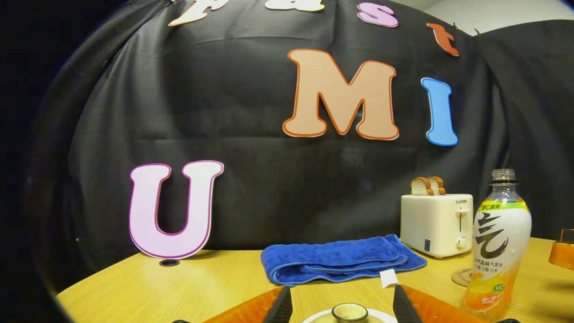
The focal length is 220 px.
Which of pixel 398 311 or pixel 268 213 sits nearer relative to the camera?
pixel 398 311

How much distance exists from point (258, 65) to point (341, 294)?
0.74m

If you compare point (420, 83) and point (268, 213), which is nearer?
point (268, 213)

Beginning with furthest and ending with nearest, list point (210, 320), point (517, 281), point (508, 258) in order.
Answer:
point (517, 281), point (508, 258), point (210, 320)

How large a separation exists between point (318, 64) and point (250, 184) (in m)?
0.47

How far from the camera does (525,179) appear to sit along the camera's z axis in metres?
0.70

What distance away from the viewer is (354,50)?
0.69 meters

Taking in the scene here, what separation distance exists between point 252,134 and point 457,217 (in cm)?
61.2

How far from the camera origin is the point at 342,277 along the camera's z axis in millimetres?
343

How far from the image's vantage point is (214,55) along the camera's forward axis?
67.7 cm

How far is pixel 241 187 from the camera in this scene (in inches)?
25.32

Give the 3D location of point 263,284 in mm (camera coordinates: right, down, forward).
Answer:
(-57, 252, 345)

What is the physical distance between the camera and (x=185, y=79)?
2.210 feet

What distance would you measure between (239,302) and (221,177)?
1.422 feet

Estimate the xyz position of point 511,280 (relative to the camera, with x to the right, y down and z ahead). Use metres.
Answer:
(0.224, 0.134, 0.098)

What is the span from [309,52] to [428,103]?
1.711 feet

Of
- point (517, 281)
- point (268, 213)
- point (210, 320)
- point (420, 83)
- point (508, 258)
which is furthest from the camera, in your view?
point (420, 83)

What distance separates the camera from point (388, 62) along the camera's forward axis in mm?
702

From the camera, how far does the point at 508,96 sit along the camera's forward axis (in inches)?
32.49

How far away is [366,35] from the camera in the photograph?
0.71m

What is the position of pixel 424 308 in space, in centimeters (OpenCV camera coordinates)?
(7.0, 9.1, 7.5)

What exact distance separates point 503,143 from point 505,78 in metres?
0.60

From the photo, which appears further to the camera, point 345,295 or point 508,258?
point 345,295
